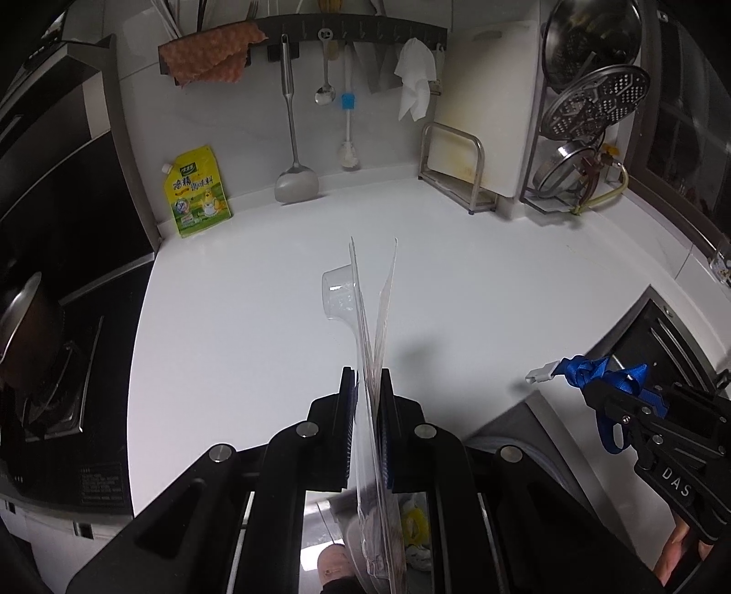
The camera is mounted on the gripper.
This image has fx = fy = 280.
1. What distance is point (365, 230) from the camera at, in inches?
The camera is 19.6 in from point (365, 230).
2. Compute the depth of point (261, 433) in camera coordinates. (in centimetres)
Point (261, 433) sits about 24.6 cm away.
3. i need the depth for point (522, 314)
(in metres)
It's roughly 0.355 m from the lens.
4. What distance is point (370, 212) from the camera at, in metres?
0.545 m, roughly.
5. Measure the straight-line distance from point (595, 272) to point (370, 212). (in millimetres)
My estimate is 494 mm.
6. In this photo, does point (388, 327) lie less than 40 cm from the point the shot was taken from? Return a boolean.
True
